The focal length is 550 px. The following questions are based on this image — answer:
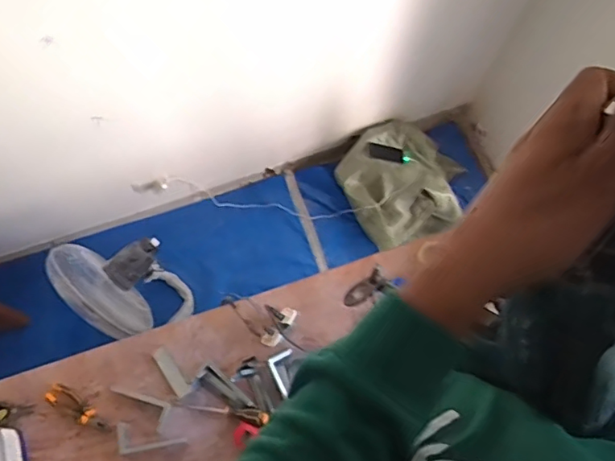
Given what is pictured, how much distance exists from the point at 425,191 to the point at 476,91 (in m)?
0.410

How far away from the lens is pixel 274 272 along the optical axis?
221.0 cm

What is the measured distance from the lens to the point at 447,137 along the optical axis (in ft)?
7.561

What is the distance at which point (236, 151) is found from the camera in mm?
2086

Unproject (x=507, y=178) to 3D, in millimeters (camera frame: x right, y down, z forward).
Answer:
(102, -27, 291)

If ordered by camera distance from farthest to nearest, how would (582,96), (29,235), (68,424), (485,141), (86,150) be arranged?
(485,141) → (29,235) → (86,150) → (68,424) → (582,96)

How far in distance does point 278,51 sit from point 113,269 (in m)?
0.884

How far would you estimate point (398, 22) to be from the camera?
5.560 ft

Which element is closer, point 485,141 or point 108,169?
point 108,169

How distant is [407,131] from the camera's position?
7.001 feet

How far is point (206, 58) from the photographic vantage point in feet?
5.472

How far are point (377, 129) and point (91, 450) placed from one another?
1454mm

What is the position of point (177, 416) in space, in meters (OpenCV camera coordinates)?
(-0.324, 0.463, 1.349)

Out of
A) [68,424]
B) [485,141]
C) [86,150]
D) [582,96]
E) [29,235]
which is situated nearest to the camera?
[582,96]

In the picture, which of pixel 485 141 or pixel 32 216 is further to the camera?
pixel 485 141

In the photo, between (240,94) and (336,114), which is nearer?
(240,94)

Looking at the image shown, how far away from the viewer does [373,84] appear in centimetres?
202.0

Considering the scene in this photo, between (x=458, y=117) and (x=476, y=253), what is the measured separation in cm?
221.7

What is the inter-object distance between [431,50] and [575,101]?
1696mm

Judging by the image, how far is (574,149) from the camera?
0.953 ft

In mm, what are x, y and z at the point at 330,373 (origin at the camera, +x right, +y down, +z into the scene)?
(12, 80, 308)

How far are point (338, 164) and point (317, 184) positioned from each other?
0.388 ft

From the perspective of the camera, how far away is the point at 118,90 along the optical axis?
5.316 feet
